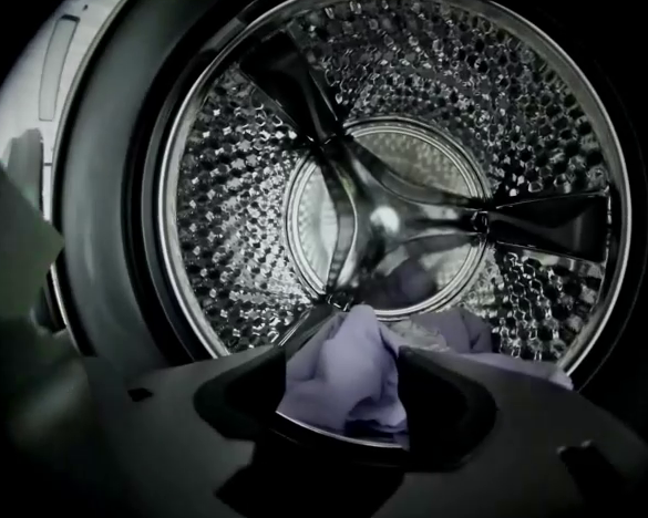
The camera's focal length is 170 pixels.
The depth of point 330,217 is 43.3 cm.
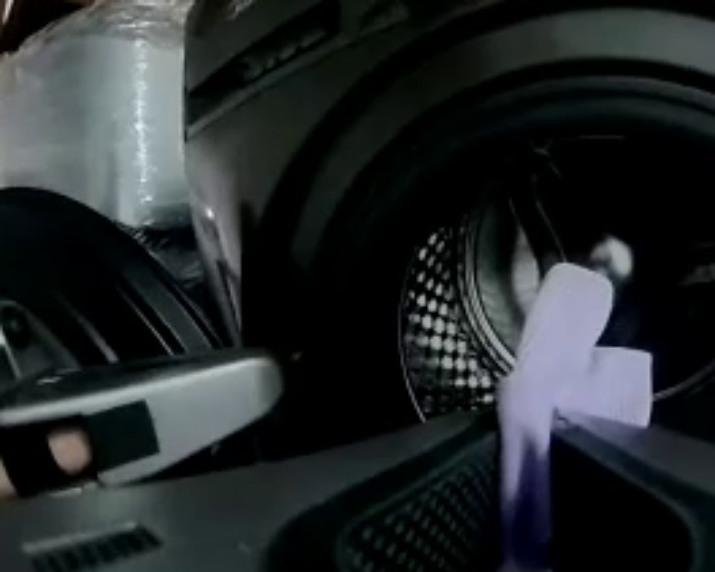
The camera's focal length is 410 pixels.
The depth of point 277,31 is 27.0 cm.
